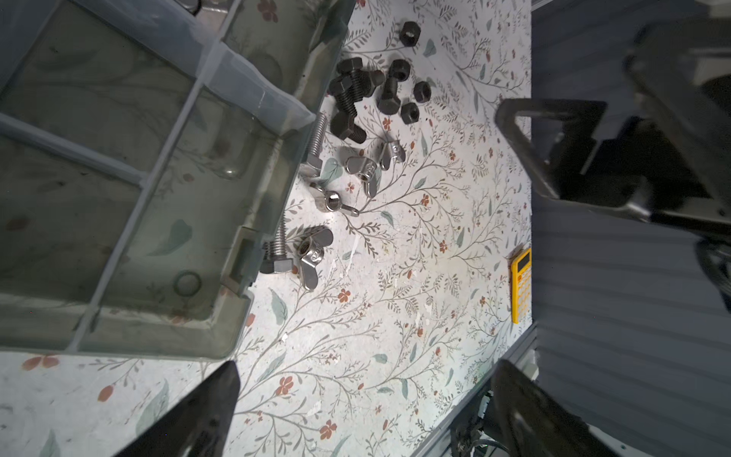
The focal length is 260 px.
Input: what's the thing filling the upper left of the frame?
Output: a clear plastic compartment organizer
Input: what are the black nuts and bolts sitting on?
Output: They're on a light surface with a floral print.
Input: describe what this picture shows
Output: A wrist or gripper camera view of a floral-patterned surface with a clear divided plastic box, loose black nuts and bolts, silver wing nuts and screws, and a small yellow object near the edge.
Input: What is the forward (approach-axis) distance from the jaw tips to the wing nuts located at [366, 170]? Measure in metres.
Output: 0.189 meters
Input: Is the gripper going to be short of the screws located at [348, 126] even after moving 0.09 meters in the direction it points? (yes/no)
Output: Yes
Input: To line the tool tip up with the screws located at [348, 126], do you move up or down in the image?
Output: Up
